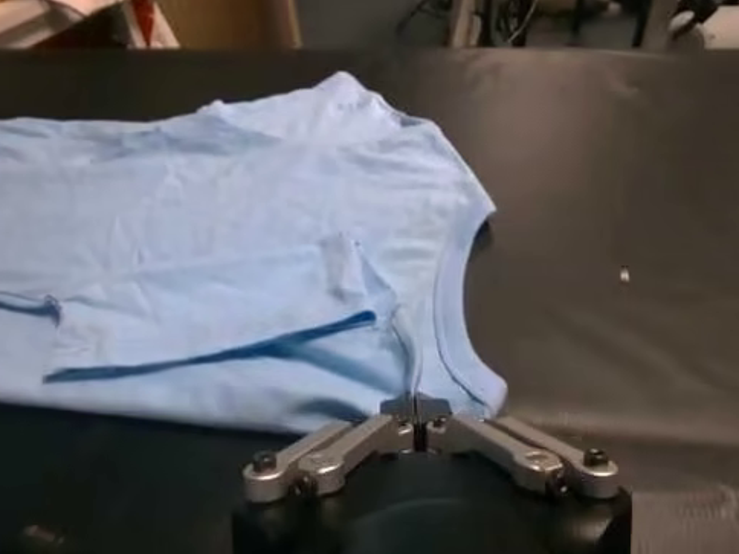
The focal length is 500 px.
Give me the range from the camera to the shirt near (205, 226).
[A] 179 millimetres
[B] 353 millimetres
B
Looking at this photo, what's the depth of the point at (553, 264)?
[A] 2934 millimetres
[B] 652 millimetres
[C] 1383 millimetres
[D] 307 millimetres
D
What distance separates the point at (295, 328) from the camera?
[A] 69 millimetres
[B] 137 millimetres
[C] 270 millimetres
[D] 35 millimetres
C
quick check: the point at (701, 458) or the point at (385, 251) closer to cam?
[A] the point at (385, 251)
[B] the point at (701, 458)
B
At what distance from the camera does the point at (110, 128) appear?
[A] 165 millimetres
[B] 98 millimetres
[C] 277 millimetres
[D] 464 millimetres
D
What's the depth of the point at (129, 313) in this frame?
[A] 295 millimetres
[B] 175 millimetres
A
